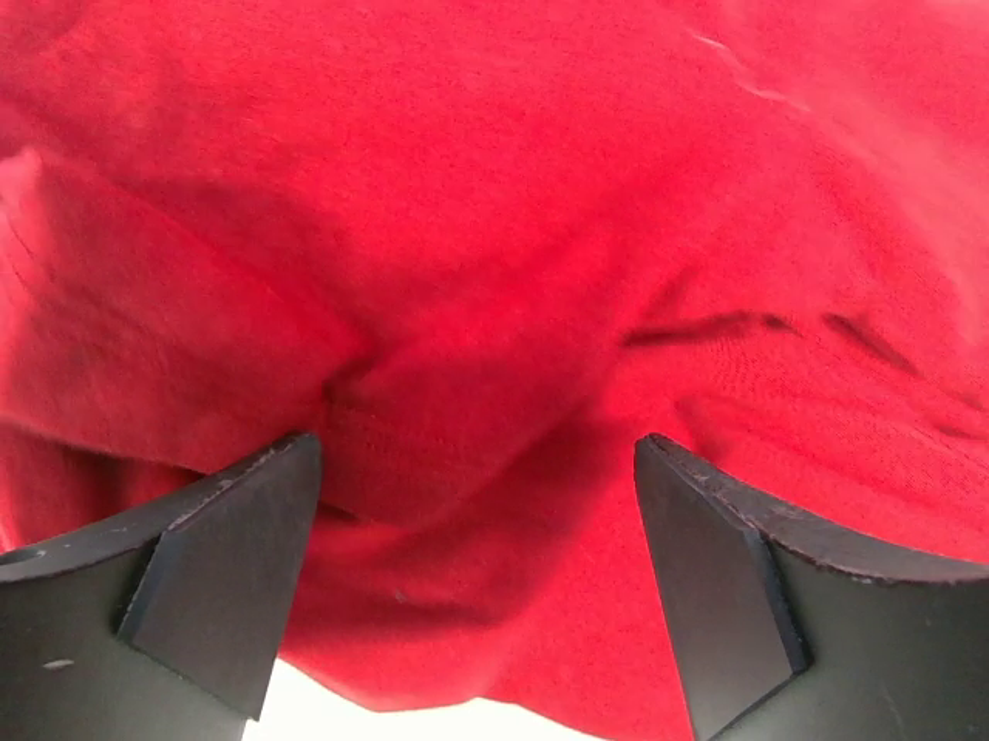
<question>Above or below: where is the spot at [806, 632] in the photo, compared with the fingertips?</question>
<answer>below</answer>
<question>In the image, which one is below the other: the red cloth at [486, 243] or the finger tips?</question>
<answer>the finger tips</answer>
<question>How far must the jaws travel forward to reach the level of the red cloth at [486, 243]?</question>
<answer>3.1 centimetres</answer>
